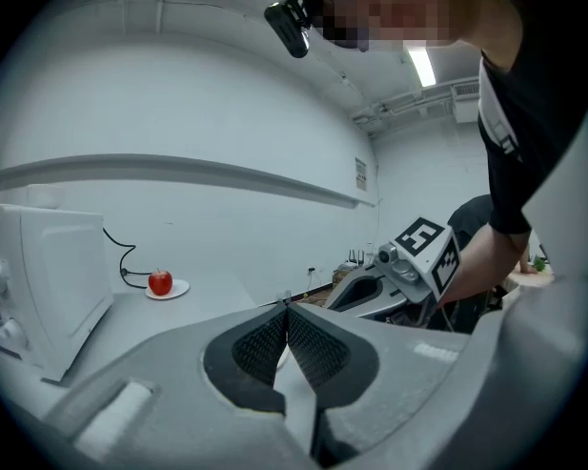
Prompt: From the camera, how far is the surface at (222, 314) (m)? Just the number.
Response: 0.32

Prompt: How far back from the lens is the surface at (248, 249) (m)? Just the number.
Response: 1.38

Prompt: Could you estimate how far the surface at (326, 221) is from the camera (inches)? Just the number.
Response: 81

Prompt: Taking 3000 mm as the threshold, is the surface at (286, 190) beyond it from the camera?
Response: No.

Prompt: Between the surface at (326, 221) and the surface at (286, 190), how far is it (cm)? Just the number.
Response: 78

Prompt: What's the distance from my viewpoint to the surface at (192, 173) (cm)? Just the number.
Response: 100

